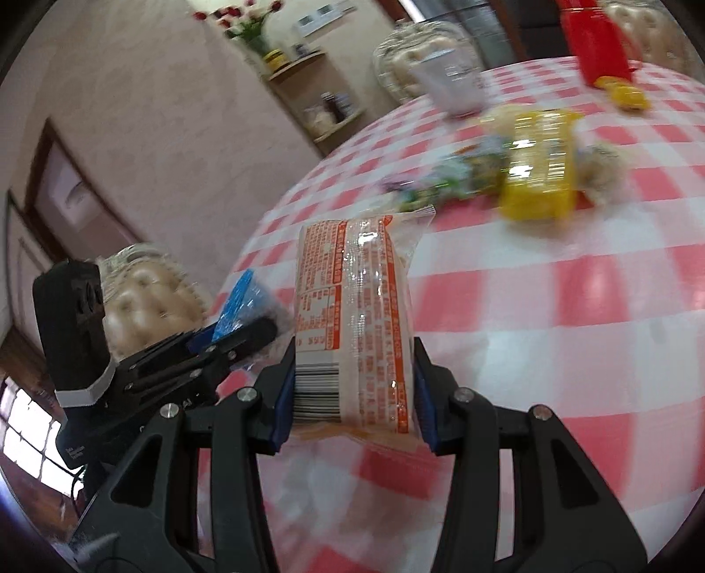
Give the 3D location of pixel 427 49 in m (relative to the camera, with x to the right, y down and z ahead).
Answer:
(0.349, -1.104, 0.946)

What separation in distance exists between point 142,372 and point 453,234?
288mm

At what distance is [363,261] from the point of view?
110 millimetres

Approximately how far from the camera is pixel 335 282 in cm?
10.7

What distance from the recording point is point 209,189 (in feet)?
3.443

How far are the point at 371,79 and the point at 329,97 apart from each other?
1.034 ft

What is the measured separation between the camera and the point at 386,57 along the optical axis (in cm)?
103.2

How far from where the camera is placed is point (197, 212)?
1.099m

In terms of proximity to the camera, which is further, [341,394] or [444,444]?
[341,394]

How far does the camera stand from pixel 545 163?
0.161 m

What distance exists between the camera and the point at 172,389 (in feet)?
0.303

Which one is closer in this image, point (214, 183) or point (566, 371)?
point (566, 371)

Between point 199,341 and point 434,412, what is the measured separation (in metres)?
0.168

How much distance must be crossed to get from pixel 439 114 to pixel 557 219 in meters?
0.480

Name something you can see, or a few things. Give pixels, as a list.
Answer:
- orange-printed clear-wrapped cake pack (354, 326)

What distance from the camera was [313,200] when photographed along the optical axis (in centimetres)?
56.2

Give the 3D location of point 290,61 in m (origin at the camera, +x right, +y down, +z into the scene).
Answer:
(-0.285, -0.937, 0.884)

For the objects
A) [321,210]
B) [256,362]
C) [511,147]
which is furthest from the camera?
[321,210]
